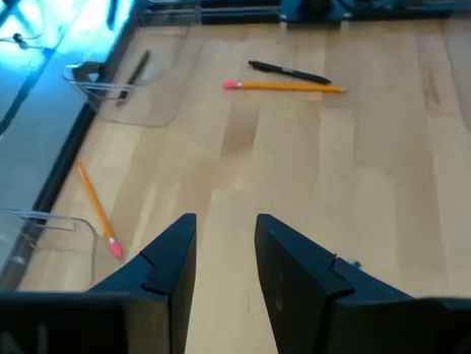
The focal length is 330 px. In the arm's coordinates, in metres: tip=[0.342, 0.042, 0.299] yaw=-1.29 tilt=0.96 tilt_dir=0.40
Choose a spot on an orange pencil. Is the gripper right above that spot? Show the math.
Orange pencil: pixel (115, 247)
Going straight down, the gripper lands at: (257, 347)
Offset right in the image ~ -0.179 m
Offset up in the image ~ 0.126 m
Image right, in the arm's axes = (cos(yaw), sin(yaw)) = (cos(-1.29), sin(-1.29)) = (0.277, -0.961)
Image up, in the arm's axes = (-sin(yaw), cos(yaw)) = (0.961, 0.277)
Move = offset right * image right + offset up * image up = -0.179 * (0.277, -0.961) + 0.126 * (0.961, 0.277) = (0.072, 0.207) m
New position = tip + move = (0.342, 0.042) + (0.072, 0.207) = (0.414, 0.249) m
Length of the move = sqrt(0.072**2 + 0.207**2) = 0.219 m
Lined up (within 0.02 m)? 0.219 >= 0.02, so no
